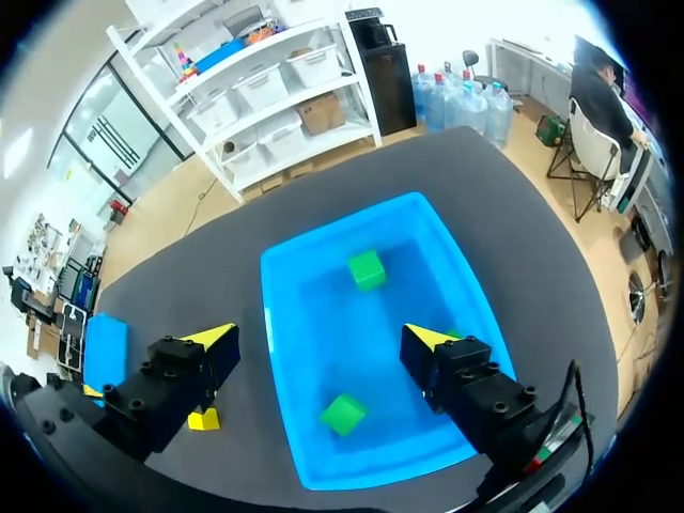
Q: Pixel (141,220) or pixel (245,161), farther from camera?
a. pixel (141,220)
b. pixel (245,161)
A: a
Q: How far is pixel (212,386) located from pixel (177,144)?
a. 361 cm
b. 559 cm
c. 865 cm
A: a
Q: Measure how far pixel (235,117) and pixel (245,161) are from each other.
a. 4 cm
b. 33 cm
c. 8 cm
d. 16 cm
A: b
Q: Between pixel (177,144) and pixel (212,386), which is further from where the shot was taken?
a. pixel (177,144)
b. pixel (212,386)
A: a
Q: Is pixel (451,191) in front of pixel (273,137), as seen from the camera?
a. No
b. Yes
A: b
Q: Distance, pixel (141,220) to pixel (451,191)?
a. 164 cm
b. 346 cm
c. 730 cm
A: b
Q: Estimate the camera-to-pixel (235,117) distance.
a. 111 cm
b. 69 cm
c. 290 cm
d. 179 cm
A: a
